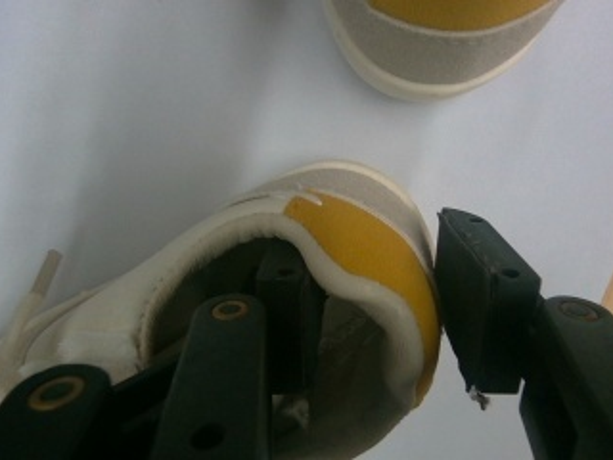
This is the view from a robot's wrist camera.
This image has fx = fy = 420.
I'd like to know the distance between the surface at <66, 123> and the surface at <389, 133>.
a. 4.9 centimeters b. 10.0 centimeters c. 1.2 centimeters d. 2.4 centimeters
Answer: b. 10.0 centimeters
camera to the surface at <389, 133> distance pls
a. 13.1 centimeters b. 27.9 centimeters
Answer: a. 13.1 centimeters
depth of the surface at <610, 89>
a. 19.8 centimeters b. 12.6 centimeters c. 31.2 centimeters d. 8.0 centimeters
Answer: b. 12.6 centimeters
